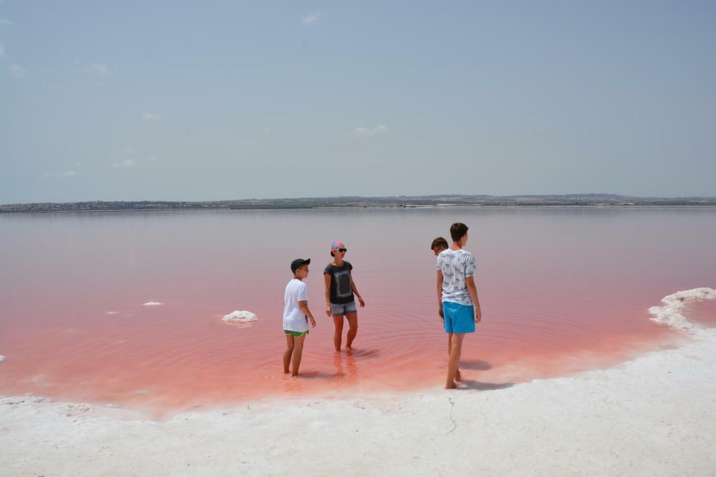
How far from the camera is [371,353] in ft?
25.7

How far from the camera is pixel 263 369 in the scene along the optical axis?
283 inches

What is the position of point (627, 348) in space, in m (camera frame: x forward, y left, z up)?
(7.65, -3.78, -1.54)

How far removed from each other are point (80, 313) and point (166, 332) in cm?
276

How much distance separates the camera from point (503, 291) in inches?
493

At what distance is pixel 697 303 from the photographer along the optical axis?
34.2 feet

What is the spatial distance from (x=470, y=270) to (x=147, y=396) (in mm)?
3879

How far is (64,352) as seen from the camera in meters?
8.09

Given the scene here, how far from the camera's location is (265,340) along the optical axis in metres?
8.63

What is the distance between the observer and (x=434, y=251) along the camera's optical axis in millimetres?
6691

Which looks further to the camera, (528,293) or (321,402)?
(528,293)

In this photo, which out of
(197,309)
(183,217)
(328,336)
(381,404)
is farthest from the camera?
(183,217)

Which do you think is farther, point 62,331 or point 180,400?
point 62,331

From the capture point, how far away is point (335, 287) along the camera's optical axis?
7.55m

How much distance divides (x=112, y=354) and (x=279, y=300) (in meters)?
4.32

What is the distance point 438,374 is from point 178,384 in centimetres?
319

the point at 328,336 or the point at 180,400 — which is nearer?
the point at 180,400

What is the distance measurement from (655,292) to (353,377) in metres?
8.51

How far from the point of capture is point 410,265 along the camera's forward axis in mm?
16891

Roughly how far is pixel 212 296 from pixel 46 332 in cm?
371

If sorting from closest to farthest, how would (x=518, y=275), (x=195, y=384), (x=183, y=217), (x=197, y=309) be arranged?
(x=195, y=384), (x=197, y=309), (x=518, y=275), (x=183, y=217)

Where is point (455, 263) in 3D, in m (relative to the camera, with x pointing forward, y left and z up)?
(5.75, -1.02, -0.26)

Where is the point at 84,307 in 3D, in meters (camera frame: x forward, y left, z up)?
(11.37, 5.70, -1.45)
